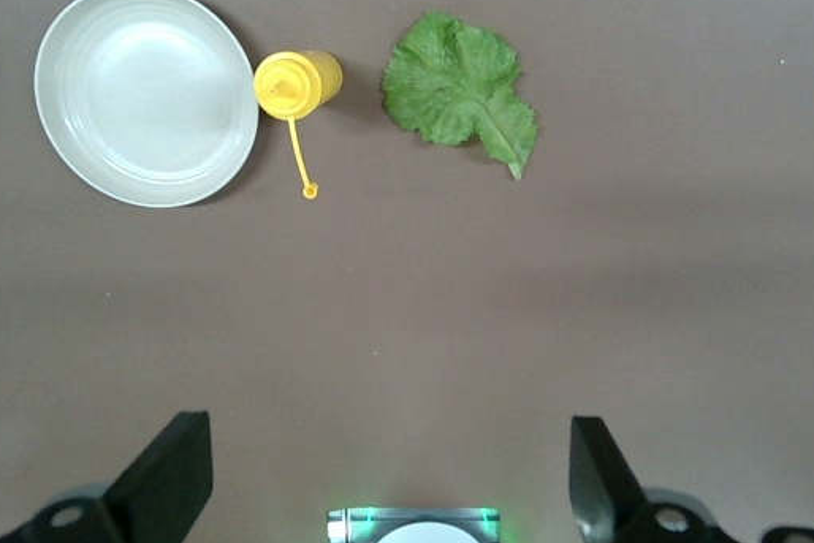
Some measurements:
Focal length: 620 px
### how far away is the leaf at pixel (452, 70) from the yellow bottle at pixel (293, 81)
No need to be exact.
The distance is about 7 inches.

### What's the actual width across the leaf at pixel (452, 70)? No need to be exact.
That'd be about 6 inches.

